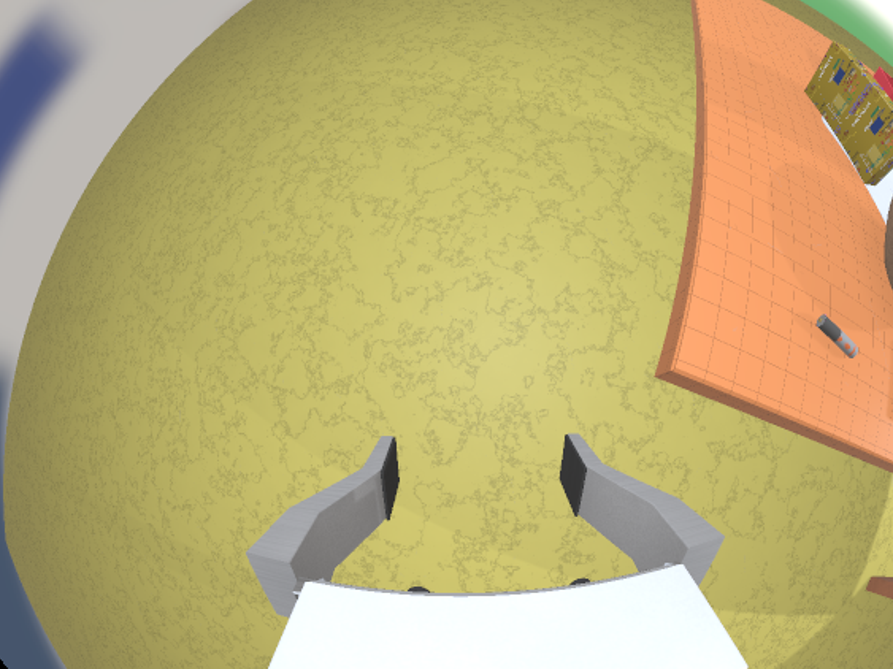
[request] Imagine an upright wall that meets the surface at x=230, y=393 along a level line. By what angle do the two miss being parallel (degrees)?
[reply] 90
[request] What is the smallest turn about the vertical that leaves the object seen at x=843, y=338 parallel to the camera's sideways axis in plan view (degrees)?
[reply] 37
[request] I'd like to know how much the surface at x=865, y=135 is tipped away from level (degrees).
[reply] 90
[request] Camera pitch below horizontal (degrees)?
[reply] 72
